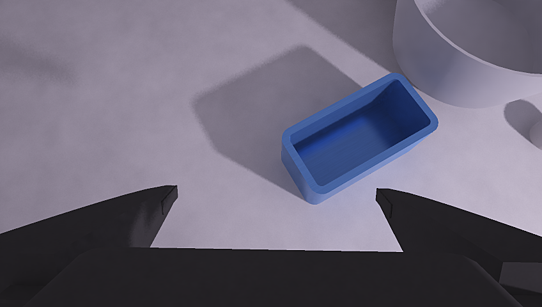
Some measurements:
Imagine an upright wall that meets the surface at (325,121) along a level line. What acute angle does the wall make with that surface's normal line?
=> About 90°
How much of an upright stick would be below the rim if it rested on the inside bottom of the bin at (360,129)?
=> About 0.05 m
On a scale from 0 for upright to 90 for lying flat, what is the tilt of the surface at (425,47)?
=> About 8°
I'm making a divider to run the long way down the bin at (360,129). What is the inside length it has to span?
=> About 0.11 m
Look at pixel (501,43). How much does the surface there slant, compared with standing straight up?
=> About 90°
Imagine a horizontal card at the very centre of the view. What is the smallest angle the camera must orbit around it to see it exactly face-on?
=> About 18°
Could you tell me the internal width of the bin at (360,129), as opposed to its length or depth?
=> About 0.05 m
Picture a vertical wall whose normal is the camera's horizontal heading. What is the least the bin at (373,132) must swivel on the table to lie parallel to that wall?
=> About 30°
